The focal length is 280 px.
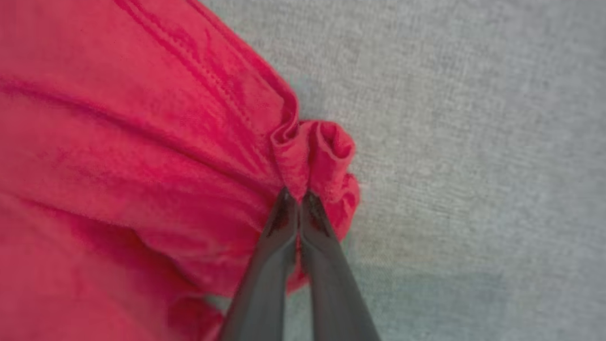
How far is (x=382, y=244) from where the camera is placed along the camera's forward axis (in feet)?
0.357

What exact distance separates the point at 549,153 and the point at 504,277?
0.173 ft

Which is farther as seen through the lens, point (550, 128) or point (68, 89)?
point (550, 128)

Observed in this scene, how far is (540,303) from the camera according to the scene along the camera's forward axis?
0.396ft

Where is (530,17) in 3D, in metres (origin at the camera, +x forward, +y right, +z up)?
(0.104, 0.086, 0.057)

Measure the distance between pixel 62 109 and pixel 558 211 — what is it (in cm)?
19.0

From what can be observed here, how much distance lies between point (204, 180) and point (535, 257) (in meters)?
0.136

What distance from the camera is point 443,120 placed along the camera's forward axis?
0.344 ft

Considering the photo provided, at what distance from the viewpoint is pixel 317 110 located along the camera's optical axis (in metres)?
0.099

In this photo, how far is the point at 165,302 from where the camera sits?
98 millimetres

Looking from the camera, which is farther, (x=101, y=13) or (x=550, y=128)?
(x=550, y=128)

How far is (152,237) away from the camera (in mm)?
96

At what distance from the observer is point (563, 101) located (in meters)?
0.109

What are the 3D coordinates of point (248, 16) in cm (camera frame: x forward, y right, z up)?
(9.3, -1.9, 5.3)

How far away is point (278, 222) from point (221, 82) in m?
0.050

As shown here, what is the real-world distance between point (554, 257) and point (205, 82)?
0.155 metres

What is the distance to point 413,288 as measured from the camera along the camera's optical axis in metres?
0.113

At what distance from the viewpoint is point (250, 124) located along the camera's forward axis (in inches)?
3.69

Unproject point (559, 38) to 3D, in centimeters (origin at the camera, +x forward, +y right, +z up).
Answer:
(10.6, 9.8, 5.0)

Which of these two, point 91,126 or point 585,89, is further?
point 585,89

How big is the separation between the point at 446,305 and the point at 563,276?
2.11 inches
